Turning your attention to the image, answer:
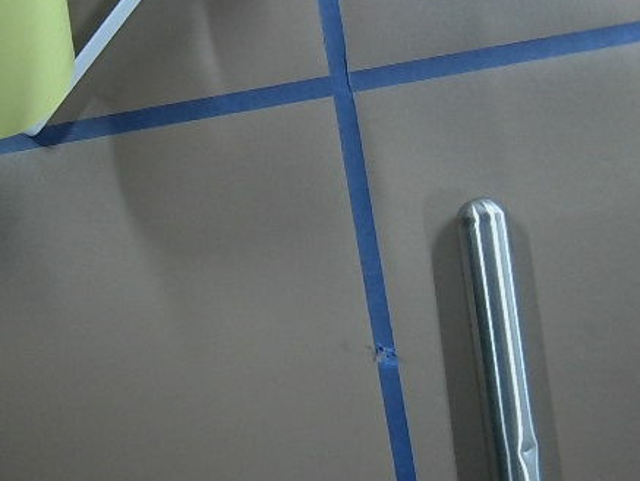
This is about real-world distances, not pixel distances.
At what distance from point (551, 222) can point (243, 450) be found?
0.19 meters

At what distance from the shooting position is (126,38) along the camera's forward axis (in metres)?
0.34

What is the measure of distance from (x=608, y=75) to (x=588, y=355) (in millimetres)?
136

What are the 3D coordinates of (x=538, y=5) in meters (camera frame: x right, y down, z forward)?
(0.105, -0.113, 0.335)

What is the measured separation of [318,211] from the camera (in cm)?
33.7

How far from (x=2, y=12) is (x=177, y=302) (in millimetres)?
168

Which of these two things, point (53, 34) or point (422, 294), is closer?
point (53, 34)

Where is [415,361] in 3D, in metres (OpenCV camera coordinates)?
(0.047, 0.060, 0.337)

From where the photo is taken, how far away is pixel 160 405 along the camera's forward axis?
1.107 feet

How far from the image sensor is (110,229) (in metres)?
0.34

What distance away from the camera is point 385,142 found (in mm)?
336

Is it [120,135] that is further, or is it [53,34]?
[120,135]

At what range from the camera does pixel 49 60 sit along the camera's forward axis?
0.24 m

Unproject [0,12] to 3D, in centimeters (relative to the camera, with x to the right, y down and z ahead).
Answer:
(-9.5, -6.8, 20.3)

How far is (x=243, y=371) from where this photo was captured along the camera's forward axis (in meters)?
0.34

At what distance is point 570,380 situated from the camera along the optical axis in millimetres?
336

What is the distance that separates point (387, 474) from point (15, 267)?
21.3 cm

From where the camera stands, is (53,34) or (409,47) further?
(409,47)

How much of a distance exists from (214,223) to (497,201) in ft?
0.46

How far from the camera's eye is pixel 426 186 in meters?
0.34

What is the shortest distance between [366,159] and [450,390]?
4.79 inches
